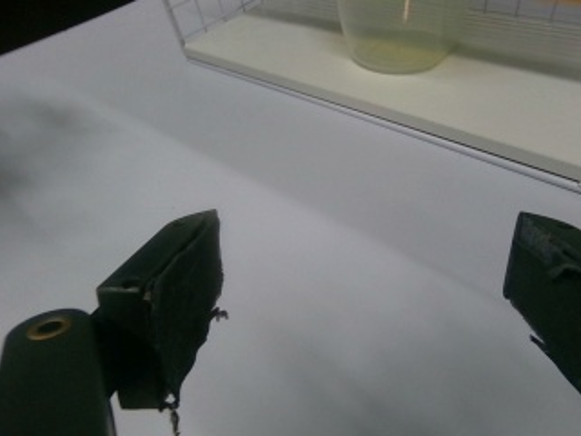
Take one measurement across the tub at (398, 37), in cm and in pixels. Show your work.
Real size ≈ 7.2 cm
Opposite edges: (345, 37), (452, 37)
Size in the image = 452 − 345 = 107 px
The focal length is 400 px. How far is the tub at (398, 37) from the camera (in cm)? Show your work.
Depth = focal length × real size ÷ size in the image = 400 × 7.2 ÷ 107 = 26.9 cm
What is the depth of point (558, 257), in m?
0.077
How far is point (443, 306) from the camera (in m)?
0.168
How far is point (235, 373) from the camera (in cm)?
16.0
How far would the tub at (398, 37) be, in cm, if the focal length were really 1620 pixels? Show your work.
Depth = focal length × real size ÷ size in the image = 1620 × 7.2 ÷ 107 = 109.0 cm
